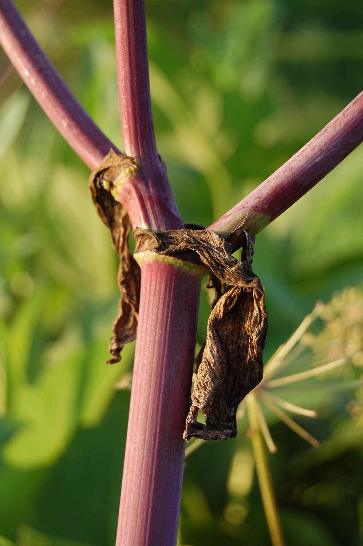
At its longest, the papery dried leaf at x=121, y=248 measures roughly 2.5 inches.
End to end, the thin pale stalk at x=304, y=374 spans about 1.4 inches.
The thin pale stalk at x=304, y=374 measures 0.1 inches across.
